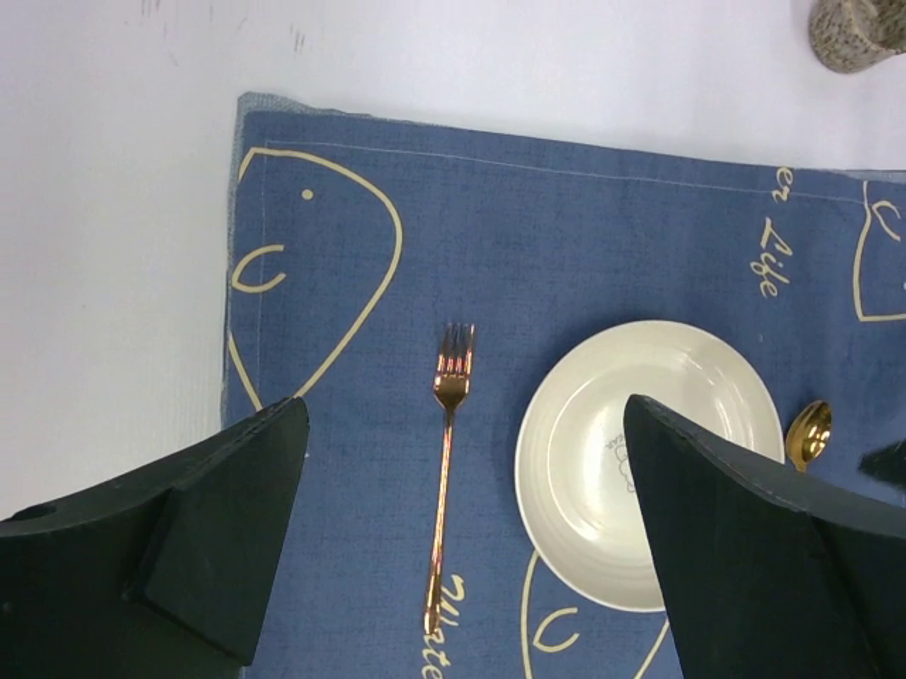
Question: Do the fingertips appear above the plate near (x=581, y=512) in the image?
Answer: Yes.

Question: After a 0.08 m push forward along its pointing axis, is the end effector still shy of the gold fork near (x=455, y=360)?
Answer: Yes.

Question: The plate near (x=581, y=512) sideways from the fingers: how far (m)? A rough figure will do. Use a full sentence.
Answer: With respect to the gripper tips, the lateral displacement of the plate near (x=581, y=512) is 0.08 m right.

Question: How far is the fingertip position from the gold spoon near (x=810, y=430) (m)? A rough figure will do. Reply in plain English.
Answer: Straight-line range from the fingertips to the gold spoon near (x=810, y=430): 0.37 m.

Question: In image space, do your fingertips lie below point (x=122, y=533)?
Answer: No.

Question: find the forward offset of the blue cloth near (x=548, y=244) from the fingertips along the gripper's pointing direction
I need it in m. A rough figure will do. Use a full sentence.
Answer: The along-axis distance from the fingertips to the blue cloth near (x=548, y=244) works out to 0.22 m.

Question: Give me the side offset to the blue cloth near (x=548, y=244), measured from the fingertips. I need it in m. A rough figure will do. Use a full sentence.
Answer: In the left-right direction, the blue cloth near (x=548, y=244) is displaced from the claw by 0.06 m right.

